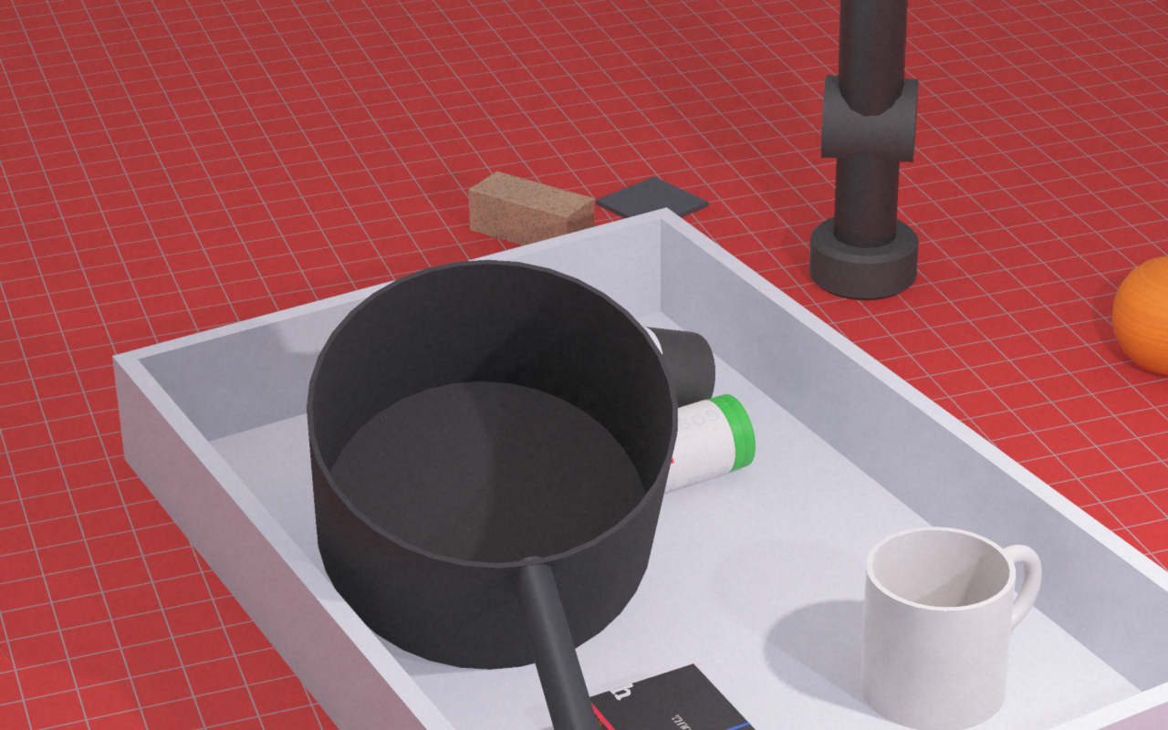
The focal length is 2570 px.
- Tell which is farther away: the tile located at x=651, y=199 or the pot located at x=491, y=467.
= tile
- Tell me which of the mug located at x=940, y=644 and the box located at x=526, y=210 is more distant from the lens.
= box
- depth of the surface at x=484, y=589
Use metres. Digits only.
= 1.35
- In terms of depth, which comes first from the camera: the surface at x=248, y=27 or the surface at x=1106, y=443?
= surface at x=1106, y=443
